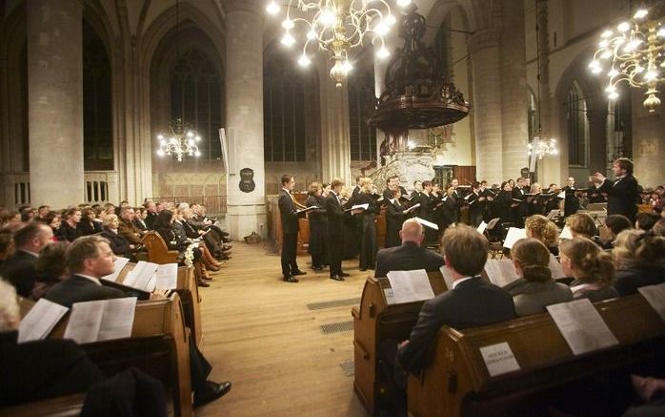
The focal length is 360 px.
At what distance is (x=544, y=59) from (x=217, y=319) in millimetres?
18686

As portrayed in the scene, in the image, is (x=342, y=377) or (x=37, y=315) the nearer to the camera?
(x=37, y=315)

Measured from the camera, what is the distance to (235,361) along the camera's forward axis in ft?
10.0

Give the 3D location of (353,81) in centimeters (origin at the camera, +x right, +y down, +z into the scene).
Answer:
(106, -625, 1773)

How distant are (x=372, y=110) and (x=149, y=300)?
25.0 ft

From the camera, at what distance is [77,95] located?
8.20 metres

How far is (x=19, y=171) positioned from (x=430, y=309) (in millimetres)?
17061

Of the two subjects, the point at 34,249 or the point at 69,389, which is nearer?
the point at 69,389

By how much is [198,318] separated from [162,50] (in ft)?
54.1

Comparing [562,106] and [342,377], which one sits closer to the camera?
[342,377]

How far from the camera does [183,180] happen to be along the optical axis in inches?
621

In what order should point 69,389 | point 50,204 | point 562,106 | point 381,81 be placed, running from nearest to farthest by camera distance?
point 69,389, point 50,204, point 381,81, point 562,106

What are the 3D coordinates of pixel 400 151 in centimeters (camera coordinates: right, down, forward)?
(182, -153, 962)

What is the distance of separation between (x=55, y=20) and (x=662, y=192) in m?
14.4

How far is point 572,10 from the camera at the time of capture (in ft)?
54.0

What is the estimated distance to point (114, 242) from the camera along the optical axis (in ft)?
16.9

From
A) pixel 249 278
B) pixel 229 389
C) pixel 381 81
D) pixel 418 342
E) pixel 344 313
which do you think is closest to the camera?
pixel 418 342

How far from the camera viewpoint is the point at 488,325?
61.2 inches

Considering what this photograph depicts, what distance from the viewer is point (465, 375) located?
1387mm

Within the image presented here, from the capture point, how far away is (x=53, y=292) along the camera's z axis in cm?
204

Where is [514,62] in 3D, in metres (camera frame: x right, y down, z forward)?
(6.24, -4.99, 12.30)

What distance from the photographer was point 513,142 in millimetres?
12023

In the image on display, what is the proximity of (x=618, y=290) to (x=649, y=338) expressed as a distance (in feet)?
1.43
